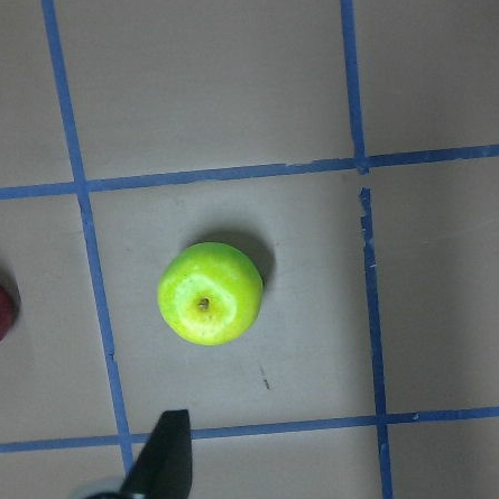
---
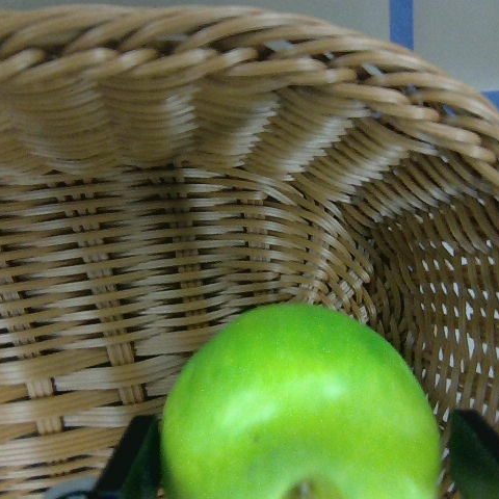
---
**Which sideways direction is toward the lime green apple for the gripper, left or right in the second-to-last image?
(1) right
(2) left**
2

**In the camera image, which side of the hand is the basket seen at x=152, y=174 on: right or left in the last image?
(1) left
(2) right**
1

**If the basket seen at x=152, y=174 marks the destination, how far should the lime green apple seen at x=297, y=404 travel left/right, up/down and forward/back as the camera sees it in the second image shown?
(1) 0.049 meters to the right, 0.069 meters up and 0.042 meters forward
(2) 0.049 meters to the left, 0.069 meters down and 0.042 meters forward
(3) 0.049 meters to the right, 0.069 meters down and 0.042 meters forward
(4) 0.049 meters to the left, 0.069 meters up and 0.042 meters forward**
4

